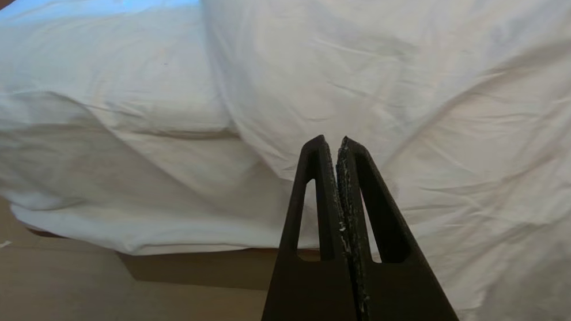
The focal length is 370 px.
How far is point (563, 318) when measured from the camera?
0.49 meters

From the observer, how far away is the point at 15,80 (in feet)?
1.73

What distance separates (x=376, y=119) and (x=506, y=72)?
12.6 centimetres

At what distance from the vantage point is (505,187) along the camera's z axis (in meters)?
0.35

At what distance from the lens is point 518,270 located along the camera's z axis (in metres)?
0.42

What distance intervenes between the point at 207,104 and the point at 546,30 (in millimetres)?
363

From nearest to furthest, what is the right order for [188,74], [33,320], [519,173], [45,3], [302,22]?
[519,173] < [302,22] < [188,74] < [45,3] < [33,320]

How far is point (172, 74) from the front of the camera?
0.49 meters

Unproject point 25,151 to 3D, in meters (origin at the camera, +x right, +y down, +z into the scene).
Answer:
(-0.370, -0.012, 0.550)

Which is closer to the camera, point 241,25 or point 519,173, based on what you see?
point 519,173

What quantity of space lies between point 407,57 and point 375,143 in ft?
0.30

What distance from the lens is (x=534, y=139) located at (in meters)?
0.34

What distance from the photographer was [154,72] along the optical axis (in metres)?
0.50

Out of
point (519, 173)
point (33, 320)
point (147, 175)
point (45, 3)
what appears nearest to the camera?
point (519, 173)

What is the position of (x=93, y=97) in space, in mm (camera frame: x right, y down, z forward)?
(-245, -81, 492)

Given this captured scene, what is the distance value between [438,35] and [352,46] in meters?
0.09

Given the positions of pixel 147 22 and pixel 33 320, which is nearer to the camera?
pixel 147 22

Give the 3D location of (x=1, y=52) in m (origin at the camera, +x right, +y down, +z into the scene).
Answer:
(-0.405, -0.154, 0.557)

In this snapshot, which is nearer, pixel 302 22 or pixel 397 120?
pixel 397 120

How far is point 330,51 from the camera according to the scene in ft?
1.30

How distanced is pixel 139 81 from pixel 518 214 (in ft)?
1.54

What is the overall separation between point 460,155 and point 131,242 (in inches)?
19.60

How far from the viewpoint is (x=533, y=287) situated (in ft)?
1.45
